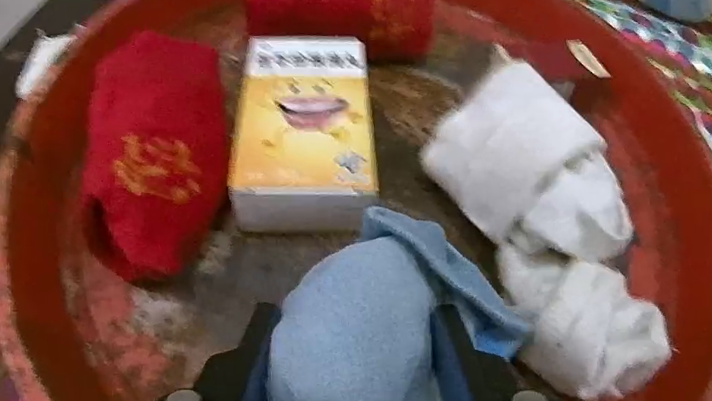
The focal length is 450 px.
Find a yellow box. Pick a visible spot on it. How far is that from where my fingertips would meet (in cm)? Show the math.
Where the fingertips would meet: pixel (354, 310), depth ~ 13.1 cm
Yellow box: pixel (303, 146), depth ~ 16.2 cm
Forward = object depth - fingertip depth = 16.2 - 13.1 = 3.1 cm
Right of the fingertips ~ -1.8 cm
Down from the fingertips ~ -5.2 cm
Total distance = sqrt(forward**2 + right**2 + down**2) = sqrt(3.1**2 + (-1.8)**2 + (-5.2)**2) = 6.3 cm
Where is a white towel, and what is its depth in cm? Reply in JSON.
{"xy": [503, 146], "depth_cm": 15.6}
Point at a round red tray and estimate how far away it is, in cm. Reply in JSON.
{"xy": [91, 345], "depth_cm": 13.9}
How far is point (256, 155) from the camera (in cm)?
15.8
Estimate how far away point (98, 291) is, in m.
0.152
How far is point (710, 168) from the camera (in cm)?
17.0
